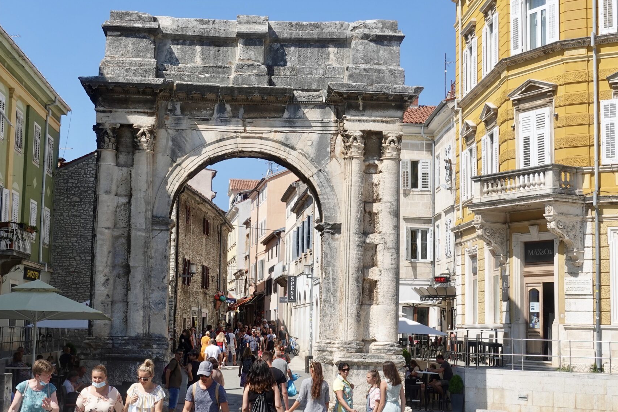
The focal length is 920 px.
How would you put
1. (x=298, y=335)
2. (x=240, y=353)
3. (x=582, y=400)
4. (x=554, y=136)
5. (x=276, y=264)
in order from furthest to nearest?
(x=276, y=264) > (x=298, y=335) > (x=240, y=353) > (x=554, y=136) > (x=582, y=400)

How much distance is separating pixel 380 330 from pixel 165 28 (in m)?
8.73

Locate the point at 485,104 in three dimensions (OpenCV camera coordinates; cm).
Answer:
(537, -308, 2822)

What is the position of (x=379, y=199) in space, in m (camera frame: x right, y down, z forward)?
(1.64, -0.15, 21.58)

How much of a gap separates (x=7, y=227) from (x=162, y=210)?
13.2 metres

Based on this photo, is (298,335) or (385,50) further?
(298,335)

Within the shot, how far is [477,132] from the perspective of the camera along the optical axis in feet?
98.3

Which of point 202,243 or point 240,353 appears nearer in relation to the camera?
point 240,353

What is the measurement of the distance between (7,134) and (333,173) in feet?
54.4

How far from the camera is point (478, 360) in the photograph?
23729 millimetres

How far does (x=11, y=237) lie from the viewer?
31896 millimetres

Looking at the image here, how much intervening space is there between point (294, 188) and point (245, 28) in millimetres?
31236

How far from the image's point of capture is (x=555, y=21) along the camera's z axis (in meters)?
25.1

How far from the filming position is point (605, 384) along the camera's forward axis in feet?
66.2

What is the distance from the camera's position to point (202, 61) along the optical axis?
71.8 ft

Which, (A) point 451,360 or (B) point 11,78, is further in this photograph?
(B) point 11,78

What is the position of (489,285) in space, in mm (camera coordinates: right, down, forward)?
(5483, 2427, 28249)

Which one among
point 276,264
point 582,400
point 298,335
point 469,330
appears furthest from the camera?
point 276,264

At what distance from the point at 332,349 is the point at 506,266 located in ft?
25.9

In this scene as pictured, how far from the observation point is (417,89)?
70.0 feet

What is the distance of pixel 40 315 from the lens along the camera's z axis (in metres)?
18.4

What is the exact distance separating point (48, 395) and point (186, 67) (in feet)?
41.5

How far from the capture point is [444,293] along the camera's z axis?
32.0 metres
